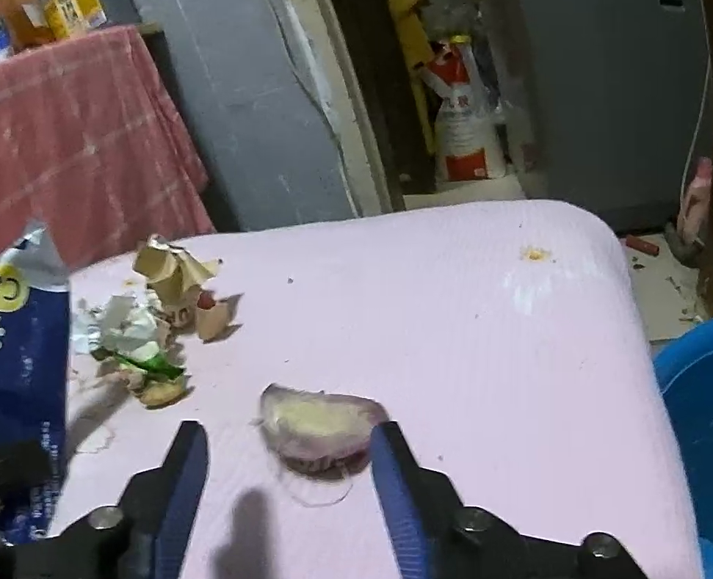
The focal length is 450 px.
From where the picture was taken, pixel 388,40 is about 50.4 inches away.
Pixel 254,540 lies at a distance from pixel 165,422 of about 3.1 inches.
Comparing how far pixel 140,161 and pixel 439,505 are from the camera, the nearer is pixel 439,505.
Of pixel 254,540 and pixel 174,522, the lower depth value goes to pixel 174,522.
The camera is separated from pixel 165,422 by 6.9 inches.
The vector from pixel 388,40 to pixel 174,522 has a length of 58.0 inches.
